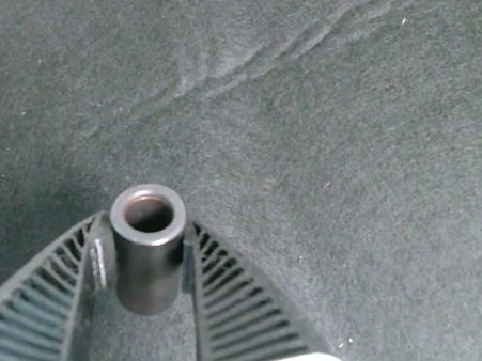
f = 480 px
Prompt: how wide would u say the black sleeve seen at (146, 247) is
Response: It measures about 0.017m.

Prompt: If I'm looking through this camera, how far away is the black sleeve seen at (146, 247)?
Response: It's 0.118m away.

